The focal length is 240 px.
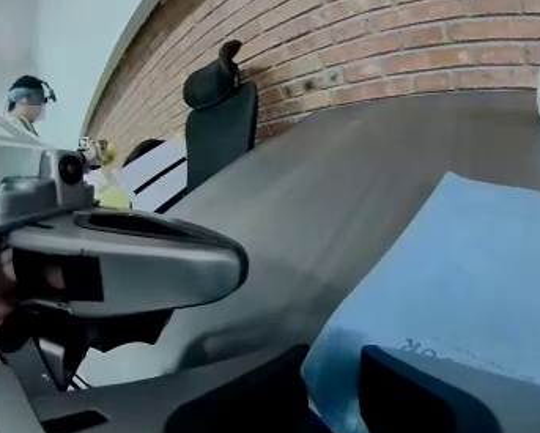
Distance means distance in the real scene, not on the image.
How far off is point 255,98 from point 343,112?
234 millimetres

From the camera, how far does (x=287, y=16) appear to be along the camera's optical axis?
623 mm

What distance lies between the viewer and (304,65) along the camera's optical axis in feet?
2.27

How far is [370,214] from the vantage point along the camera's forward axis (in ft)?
0.65

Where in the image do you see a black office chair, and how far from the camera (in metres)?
(218,120), 0.753 metres

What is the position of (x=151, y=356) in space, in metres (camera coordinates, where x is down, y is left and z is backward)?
(0.109, 0.101, -0.175)

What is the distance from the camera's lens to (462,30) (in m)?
0.36

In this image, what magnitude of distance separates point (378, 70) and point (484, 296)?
673 mm

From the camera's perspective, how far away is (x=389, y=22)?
0.46 m

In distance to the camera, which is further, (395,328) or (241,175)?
(241,175)

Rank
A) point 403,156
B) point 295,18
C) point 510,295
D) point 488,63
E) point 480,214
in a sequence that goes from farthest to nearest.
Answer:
point 295,18 > point 488,63 > point 403,156 > point 480,214 > point 510,295

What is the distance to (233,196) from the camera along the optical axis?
0.38m

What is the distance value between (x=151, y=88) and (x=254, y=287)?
1.54 m

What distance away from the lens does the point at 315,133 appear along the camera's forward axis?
51.5 centimetres

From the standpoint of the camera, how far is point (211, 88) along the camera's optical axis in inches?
28.74

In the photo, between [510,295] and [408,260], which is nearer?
[510,295]

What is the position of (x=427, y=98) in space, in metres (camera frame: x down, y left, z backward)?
(-0.296, -0.359, -0.455)

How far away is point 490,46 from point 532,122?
30.4cm
